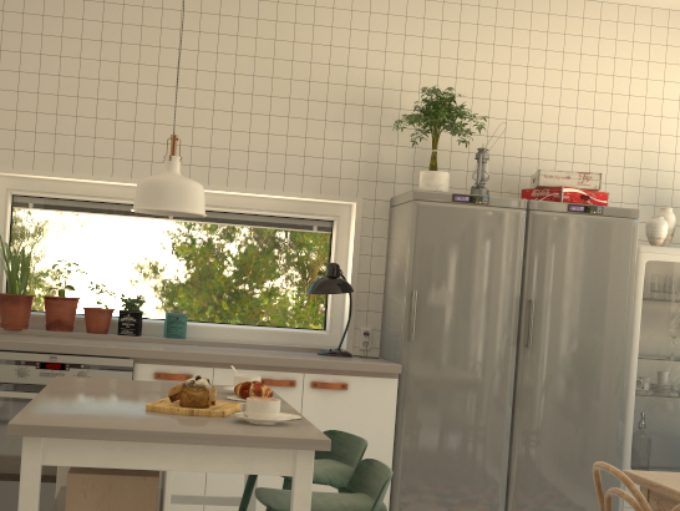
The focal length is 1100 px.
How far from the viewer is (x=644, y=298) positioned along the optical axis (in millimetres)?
5515

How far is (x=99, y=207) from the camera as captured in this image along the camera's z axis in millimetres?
5689

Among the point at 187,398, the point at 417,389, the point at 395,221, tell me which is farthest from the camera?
the point at 395,221

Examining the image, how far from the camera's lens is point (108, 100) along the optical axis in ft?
18.2

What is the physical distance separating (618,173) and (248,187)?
1.99 m

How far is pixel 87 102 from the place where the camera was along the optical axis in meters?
5.52

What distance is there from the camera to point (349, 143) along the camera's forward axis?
226 inches

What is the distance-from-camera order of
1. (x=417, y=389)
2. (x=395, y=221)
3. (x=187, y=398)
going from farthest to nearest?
1. (x=395, y=221)
2. (x=417, y=389)
3. (x=187, y=398)

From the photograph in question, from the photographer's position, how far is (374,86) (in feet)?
18.9

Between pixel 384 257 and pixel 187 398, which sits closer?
pixel 187 398

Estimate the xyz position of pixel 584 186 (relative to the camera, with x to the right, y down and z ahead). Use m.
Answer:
(1.21, -0.34, 5.49)

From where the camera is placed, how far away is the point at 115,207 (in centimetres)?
570

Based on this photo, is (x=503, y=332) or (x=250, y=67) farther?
(x=250, y=67)

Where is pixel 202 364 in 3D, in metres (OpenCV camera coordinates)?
(-0.63, 0.50, 5.04)

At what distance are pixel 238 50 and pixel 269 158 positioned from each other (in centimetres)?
57

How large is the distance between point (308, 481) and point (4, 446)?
2.50 meters

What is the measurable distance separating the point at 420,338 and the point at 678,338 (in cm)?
134

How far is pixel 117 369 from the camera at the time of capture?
16.2 ft

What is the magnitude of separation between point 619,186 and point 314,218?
5.42 feet

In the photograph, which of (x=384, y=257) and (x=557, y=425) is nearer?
(x=557, y=425)

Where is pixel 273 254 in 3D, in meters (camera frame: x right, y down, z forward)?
(-0.35, 0.00, 5.84)

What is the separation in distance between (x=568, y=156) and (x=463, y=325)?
4.12 ft

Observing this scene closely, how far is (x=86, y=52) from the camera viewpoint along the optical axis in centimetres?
552
